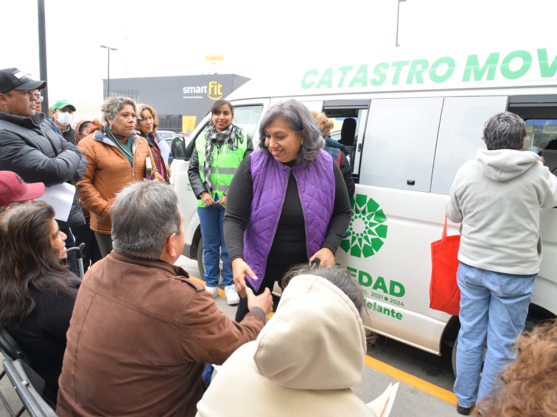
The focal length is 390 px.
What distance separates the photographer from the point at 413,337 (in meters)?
2.83

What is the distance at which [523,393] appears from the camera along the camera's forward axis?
2.33 ft

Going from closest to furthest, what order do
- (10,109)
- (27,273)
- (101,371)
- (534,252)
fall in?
(101,371) < (27,273) < (534,252) < (10,109)

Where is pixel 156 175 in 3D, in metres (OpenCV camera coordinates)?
(-1.20, -0.32, 3.82)

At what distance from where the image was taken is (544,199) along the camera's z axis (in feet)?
7.04

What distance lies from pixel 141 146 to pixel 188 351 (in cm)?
278

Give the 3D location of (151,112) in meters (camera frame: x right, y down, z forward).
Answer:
(-1.56, -1.19, 4.78)

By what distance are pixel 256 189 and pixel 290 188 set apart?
207 mm

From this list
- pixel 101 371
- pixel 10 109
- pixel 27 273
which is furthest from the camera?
pixel 10 109

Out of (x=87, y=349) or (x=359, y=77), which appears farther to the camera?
(x=359, y=77)

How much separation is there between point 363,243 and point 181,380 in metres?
1.82

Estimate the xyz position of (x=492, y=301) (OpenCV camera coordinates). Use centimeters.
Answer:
(128, 56, 234)

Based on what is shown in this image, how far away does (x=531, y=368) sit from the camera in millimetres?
724

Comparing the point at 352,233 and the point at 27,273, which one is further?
the point at 352,233

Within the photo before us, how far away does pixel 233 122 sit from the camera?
426 centimetres

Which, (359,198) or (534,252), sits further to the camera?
(359,198)

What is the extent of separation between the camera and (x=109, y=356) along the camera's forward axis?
1.31 m

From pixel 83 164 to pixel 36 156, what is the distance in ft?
1.40

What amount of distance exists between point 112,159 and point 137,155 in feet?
0.83

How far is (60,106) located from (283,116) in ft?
16.0

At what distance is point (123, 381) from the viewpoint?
132cm

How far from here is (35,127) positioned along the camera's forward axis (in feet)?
9.10

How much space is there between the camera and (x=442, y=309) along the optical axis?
2595 millimetres
